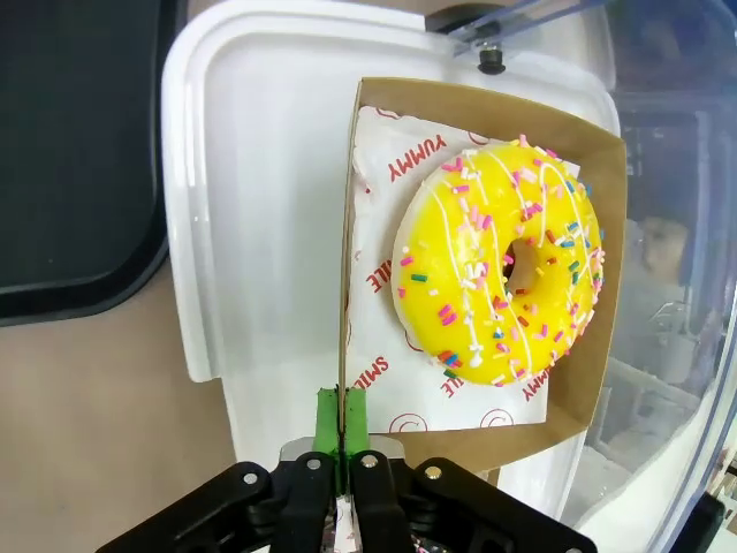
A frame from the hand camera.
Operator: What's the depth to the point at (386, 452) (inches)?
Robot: 4.3in.
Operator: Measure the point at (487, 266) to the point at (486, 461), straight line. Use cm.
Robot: 8.5cm.
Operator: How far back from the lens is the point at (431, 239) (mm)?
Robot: 119mm.
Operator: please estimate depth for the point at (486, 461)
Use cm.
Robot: 15.5cm.
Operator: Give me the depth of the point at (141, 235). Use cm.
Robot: 18.0cm.
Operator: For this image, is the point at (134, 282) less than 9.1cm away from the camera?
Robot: Nope.
